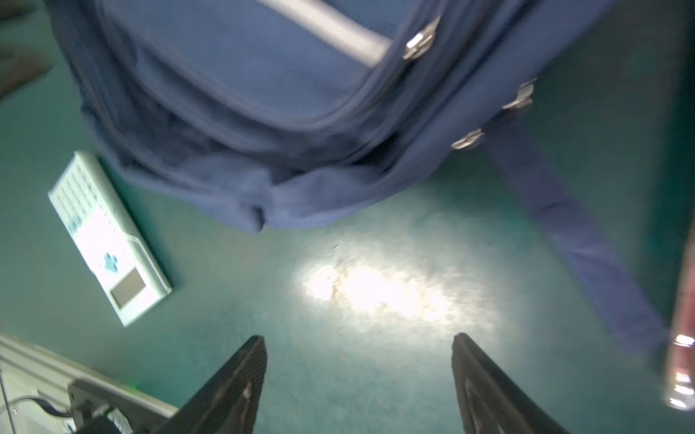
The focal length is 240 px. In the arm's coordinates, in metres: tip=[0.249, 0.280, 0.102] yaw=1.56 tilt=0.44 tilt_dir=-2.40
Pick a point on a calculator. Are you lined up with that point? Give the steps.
Calculator: pixel (109, 240)
Going straight down, the gripper lands at: (388, 267)
Error right in the picture: about -0.301 m
Error up in the picture: about 0.000 m
Picture right, in the arm's axes = (cos(yaw), sin(yaw)) = (cos(1.56), sin(1.56)) = (0.011, 1.000)
Picture up, in the arm's axes = (-sin(yaw), cos(yaw)) = (-1.000, 0.011)
Move = error right * picture right + error up * picture up = -0.301 * (0.011, 1.000) + 0.000 * (-1.000, 0.011) = (-0.003, -0.301) m
Target = tip + move = (0.249, 0.280) + (-0.003, -0.301) = (0.246, -0.021) m
Distance to move = sqrt((-0.003)^2 + (-0.301)^2) = 0.301 m
Lined up (within 0.02 m)? 0.301 >= 0.02, so no
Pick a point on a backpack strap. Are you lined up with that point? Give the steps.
Backpack strap: pixel (564, 225)
Going straight down, the gripper lands at: (388, 267)
Error right in the picture: about 0.107 m
Error up in the picture: about 0.037 m
Picture right, in the arm's axes = (cos(yaw), sin(yaw)) = (cos(1.56), sin(1.56)) = (0.011, 1.000)
Picture up, in the arm's axes = (-sin(yaw), cos(yaw)) = (-1.000, 0.011)
Move = error right * picture right + error up * picture up = 0.107 * (0.011, 1.000) + 0.037 * (-1.000, 0.011) = (-0.036, 0.107) m
Target = tip + move = (0.249, 0.280) + (-0.036, 0.107) = (0.213, 0.387) m
Distance to move = sqrt((-0.036)^2 + 0.107^2) = 0.113 m
Lined up (within 0.02 m)? 0.113 >= 0.02, so no
